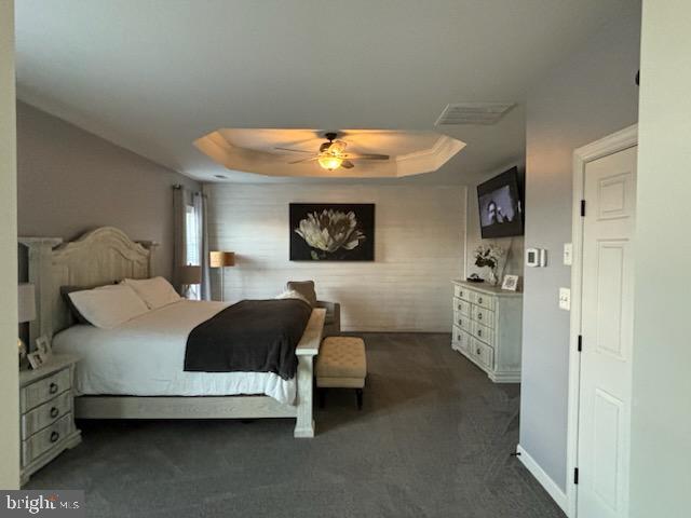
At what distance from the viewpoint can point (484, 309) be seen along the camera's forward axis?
168 inches

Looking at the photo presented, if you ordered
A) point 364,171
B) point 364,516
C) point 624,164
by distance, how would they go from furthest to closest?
1. point 364,171
2. point 364,516
3. point 624,164

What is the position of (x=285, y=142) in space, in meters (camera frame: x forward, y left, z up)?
(4.48, 0.76, 1.47)

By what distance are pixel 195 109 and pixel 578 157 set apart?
264 centimetres

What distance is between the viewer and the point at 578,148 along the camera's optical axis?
75.9 inches

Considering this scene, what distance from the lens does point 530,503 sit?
2.07m

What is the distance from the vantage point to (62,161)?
306 centimetres

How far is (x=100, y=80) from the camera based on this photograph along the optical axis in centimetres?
229

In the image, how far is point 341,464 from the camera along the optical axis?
242 centimetres

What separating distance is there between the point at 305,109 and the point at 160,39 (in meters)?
1.14

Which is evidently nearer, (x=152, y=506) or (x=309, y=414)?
(x=152, y=506)

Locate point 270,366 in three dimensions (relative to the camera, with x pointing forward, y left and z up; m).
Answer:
(2.71, 0.57, -0.82)

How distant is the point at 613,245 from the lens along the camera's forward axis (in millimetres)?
1704

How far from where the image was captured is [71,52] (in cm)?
196

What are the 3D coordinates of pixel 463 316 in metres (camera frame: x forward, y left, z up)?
(4.85, -1.62, -0.79)

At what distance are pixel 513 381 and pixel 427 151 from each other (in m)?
3.02

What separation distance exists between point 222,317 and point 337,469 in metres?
1.66

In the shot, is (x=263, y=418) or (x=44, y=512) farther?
(x=263, y=418)

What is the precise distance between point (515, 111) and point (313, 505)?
304 centimetres

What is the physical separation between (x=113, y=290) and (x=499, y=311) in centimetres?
394

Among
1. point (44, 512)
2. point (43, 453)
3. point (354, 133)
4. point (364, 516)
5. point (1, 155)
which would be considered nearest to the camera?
point (1, 155)

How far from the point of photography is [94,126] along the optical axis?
3195mm

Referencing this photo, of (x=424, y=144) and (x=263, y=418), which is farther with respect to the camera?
(x=424, y=144)
